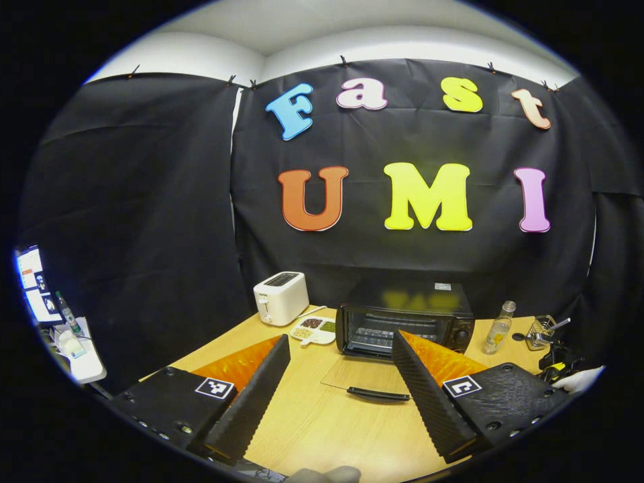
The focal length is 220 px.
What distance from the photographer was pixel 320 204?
2.719ft

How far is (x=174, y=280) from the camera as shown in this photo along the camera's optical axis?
2.276 feet

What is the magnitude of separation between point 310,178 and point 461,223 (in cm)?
60.8

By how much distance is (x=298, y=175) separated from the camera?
2.756 feet

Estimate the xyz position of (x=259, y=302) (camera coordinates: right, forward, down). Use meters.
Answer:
(-0.206, 0.649, 0.220)

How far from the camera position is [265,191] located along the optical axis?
0.880 metres

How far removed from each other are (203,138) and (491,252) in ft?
4.186

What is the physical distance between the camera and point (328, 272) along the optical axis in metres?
0.837

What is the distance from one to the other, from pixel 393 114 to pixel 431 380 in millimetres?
896

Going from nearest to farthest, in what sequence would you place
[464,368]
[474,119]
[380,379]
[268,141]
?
[464,368]
[380,379]
[474,119]
[268,141]

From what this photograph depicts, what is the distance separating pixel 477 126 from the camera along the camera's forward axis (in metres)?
0.543

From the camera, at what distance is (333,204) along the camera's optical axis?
0.810 metres

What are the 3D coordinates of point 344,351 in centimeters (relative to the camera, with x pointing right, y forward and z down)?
(5.2, 48.8, 32.3)

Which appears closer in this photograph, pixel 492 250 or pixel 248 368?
pixel 248 368

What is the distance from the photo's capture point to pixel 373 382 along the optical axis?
1.272ft

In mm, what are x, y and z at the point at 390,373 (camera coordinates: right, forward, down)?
(156, 406, 364)

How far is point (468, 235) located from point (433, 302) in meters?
0.381

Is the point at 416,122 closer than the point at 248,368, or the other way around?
the point at 248,368

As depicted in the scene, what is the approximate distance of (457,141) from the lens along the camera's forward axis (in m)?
0.595

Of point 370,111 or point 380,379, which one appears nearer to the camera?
point 380,379

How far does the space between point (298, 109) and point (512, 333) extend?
127.8 cm

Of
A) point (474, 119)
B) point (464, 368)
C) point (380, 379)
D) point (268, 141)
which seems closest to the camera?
point (464, 368)

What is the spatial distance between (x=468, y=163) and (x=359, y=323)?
72.8 centimetres
